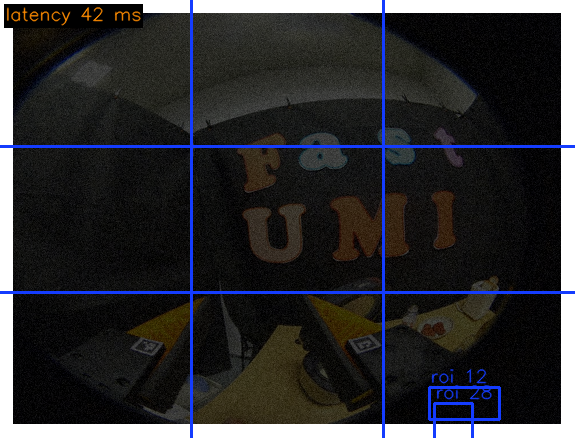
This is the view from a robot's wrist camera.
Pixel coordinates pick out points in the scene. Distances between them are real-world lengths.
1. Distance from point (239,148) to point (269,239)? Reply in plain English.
roughly 60.7 centimeters
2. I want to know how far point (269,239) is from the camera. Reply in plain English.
Point (269,239) sits about 89.0 centimeters away.
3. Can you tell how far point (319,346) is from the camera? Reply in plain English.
8.8 centimeters.
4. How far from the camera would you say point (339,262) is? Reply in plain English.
It's about 78.5 centimeters away.
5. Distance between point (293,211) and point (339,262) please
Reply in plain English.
Roughly 34.2 centimeters in a straight line.
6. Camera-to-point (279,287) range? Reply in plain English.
It's about 89.1 centimeters away.
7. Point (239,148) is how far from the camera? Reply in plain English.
It's about 94.5 centimeters away.
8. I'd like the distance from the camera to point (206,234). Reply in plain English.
About 95.0 centimeters from the camera.
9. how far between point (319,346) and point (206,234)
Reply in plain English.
Best guess: 98.6 centimeters.
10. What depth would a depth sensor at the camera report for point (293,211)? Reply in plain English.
The camera is 84.6 centimeters from point (293,211).
